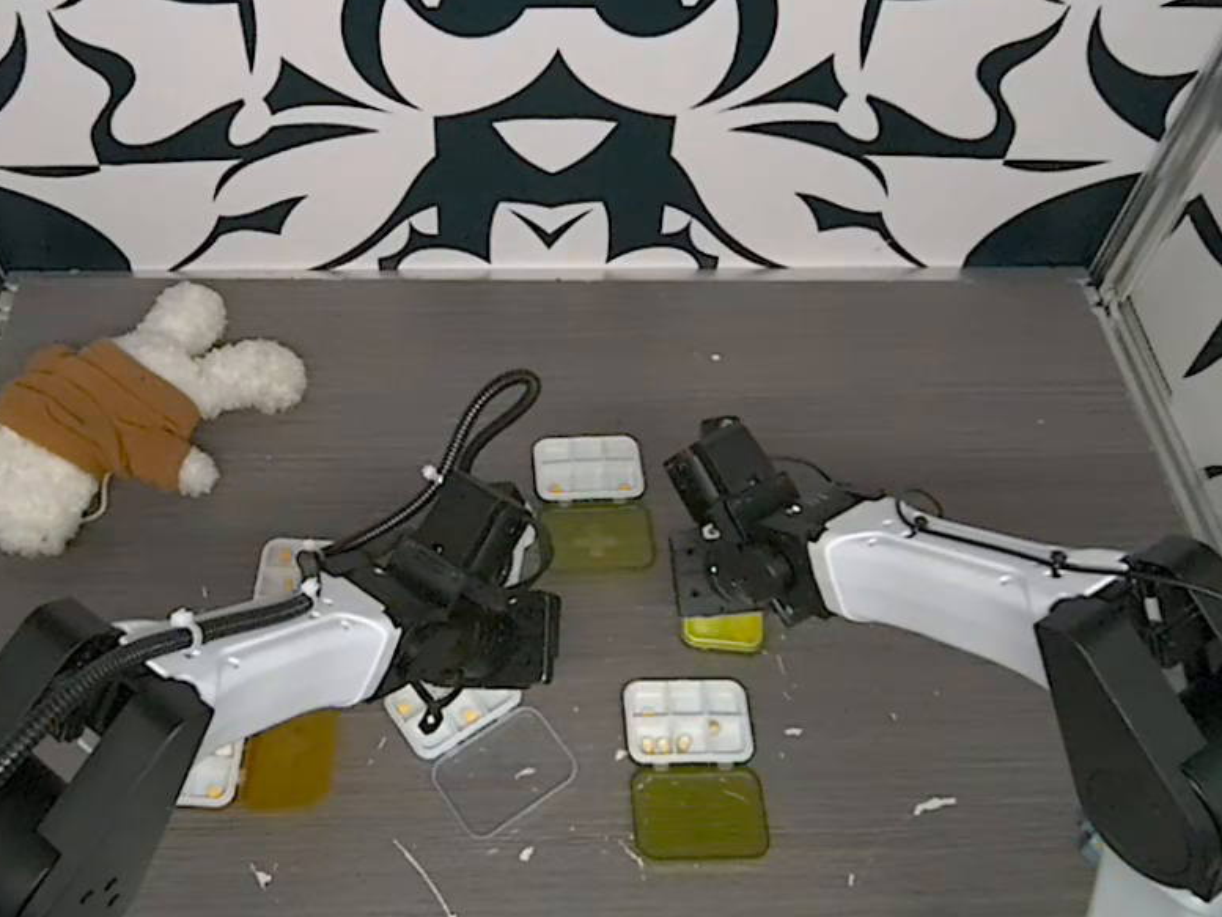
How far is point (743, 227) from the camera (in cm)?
124.0
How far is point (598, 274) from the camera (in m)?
1.27
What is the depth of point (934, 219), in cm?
123.6
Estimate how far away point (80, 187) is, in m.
1.19
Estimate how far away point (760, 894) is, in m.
0.85
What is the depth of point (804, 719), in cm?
93.6
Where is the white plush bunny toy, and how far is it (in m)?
(25, 471), 0.976 m
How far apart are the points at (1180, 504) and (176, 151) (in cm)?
99.5
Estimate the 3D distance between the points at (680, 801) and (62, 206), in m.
0.83
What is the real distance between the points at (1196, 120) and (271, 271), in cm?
90.8
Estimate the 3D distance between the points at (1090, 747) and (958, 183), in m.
0.80
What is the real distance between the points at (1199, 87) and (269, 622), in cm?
100.3
